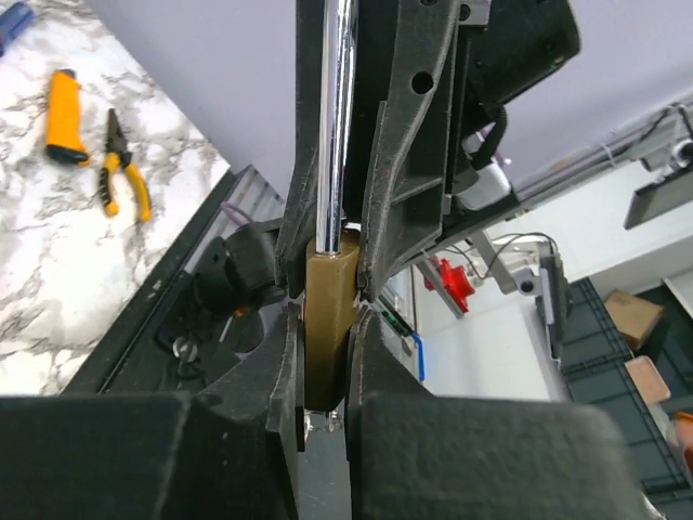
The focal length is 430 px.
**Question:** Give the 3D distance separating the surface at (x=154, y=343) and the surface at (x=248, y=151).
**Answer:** ~40.5 centimetres.

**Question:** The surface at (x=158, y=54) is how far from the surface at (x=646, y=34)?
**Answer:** ~70.4 centimetres.

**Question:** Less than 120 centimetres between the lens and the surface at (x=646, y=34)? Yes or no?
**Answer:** Yes.

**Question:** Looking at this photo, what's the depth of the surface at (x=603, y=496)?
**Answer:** ~2.9 centimetres.

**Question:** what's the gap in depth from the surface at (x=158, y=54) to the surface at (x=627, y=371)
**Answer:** ~145.2 centimetres.

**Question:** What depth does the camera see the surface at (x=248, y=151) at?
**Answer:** ~73.8 centimetres.

